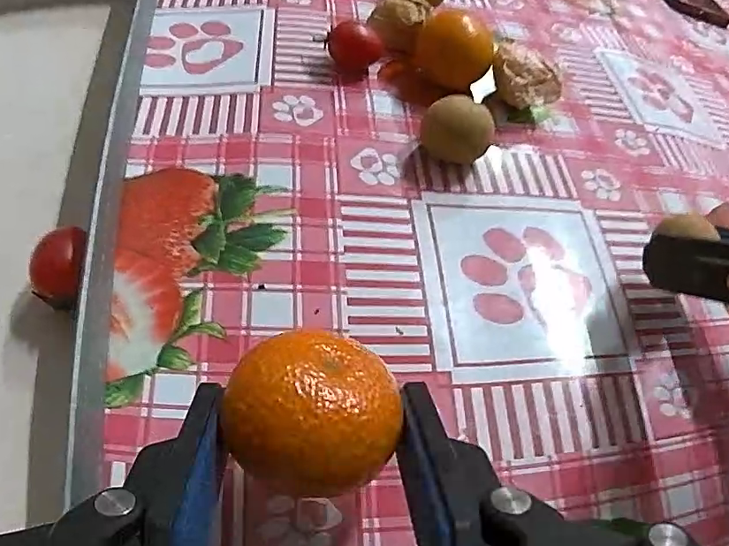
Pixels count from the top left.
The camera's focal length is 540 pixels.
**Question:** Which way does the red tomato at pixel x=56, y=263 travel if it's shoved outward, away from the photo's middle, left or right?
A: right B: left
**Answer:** B

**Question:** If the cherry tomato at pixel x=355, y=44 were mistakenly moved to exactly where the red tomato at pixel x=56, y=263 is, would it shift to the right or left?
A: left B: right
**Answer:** A

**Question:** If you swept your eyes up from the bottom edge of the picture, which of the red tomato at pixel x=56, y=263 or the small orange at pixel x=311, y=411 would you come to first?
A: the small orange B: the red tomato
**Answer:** A

